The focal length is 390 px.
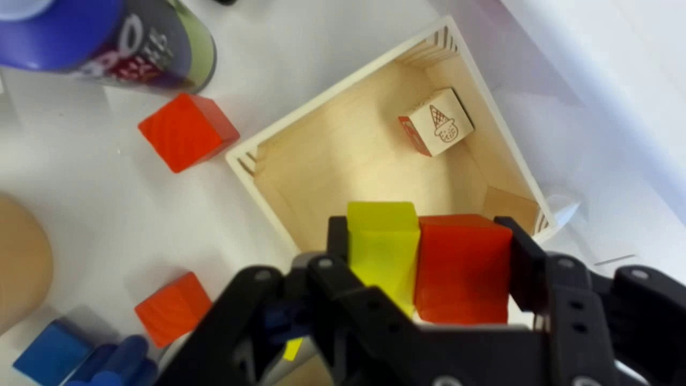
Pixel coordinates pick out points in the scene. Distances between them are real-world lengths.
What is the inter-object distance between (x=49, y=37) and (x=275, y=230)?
170mm

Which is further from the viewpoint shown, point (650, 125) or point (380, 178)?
point (380, 178)

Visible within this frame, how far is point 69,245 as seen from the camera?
24.1 centimetres

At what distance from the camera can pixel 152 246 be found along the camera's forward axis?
248mm

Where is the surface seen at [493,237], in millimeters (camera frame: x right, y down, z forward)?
(53, 15, 141)

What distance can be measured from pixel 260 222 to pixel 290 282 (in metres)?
0.138

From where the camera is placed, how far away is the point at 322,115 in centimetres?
24.5

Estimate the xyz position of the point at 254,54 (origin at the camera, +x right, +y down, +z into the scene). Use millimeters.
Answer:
(-55, -84, 235)

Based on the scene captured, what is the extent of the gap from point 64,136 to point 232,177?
97 millimetres

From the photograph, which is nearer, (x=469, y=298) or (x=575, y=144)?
(x=469, y=298)

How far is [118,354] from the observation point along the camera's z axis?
23.4cm

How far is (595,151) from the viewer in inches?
10.85

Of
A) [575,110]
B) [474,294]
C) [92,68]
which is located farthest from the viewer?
[575,110]

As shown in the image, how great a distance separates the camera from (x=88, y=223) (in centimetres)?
24.0

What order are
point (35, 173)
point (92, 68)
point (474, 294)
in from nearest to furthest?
point (92, 68) → point (474, 294) → point (35, 173)

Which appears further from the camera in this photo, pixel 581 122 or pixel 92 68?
pixel 581 122

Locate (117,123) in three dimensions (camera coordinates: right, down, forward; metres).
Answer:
(-0.134, -0.042, 0.232)

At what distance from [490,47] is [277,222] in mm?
174

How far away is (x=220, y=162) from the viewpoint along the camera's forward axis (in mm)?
243

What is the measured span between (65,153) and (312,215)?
0.150 metres

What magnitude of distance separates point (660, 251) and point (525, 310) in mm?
238

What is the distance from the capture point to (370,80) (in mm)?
245

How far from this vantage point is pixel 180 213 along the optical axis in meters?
0.246
